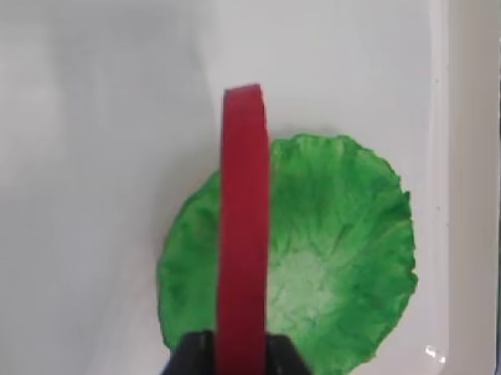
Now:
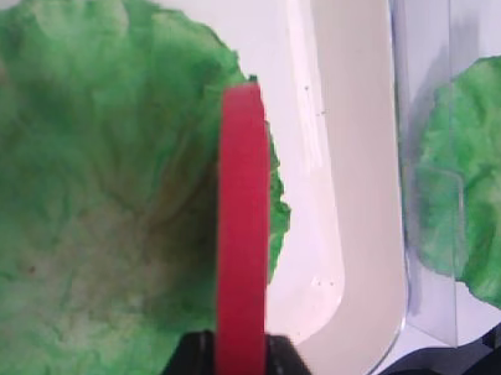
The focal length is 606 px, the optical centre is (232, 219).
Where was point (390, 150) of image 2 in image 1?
[492, 256]
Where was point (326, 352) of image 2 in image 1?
out of view
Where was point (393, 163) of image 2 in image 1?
[494, 266]
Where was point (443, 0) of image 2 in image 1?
out of view
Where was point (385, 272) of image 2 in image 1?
[479, 348]
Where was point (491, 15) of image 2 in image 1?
out of view
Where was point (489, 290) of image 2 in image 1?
out of view
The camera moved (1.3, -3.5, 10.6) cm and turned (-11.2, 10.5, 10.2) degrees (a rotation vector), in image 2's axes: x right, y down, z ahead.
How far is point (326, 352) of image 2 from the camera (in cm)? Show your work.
In image 1: out of view, so can't triangulate
Estimated depth ≈ 23.5 cm
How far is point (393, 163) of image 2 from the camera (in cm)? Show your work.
In image 1: (494, 266)
Lens distortion: small
With the camera's turn undone = (494, 266) rotated by (11.2, -10.5, -10.2) degrees = (366, 113)
Disparity in y = 113 - 163 = -50 px
Pixels from centre = 113 - 219 = -106 px
Depth = (focal length · move down - pixels from centre · move ahead) / disparity = (606 · (-3.5) - (-106) · 10.6) / (-50) = (-2121 - (-1123.6)) / (-50) = -997.4 / (-50) = 19.9 cm
